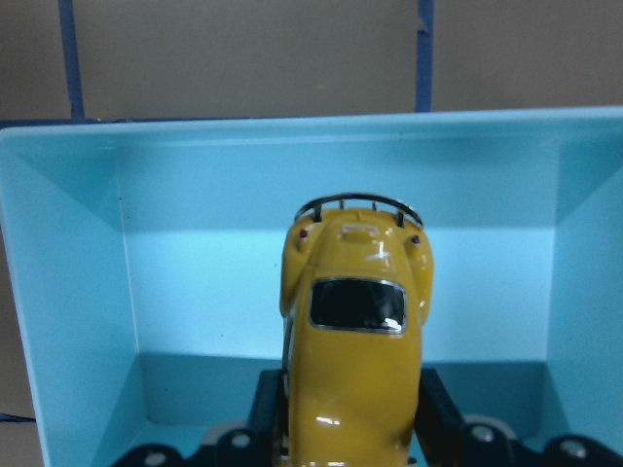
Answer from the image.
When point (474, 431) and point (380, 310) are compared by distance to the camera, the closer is point (474, 431).
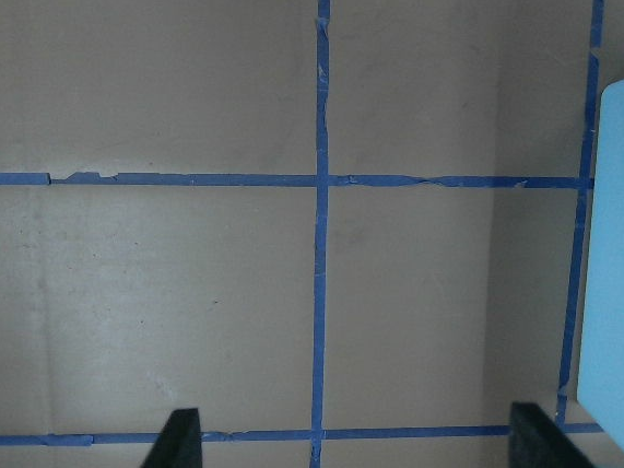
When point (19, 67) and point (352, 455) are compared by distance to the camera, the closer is point (19, 67).
